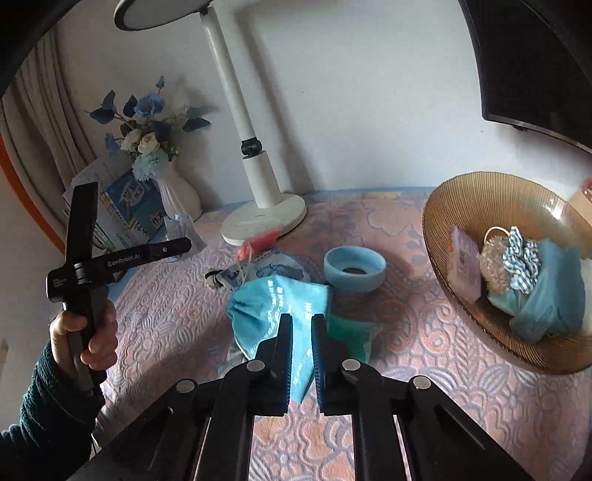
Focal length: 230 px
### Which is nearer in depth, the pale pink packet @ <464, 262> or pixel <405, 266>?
pale pink packet @ <464, 262>

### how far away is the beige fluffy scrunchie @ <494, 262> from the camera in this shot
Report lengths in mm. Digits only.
156

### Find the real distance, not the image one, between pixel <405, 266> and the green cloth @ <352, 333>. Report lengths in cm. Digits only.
11.3

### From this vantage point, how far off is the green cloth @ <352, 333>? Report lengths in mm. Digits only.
179

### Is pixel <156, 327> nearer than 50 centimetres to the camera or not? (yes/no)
Yes.

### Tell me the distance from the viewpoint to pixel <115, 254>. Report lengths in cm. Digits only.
15.0

